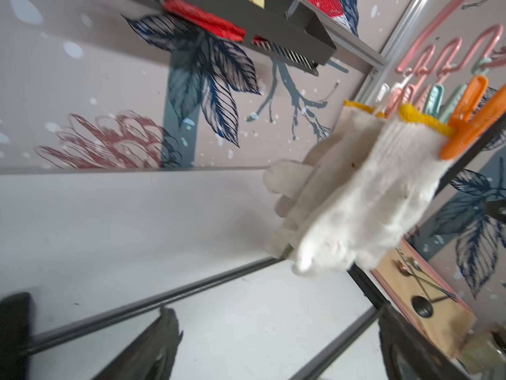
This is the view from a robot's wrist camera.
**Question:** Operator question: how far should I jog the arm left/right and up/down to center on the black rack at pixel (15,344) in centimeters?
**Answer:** left by 27.1, then down by 14.8

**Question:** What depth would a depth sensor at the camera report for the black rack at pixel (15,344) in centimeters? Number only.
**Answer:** 22.8

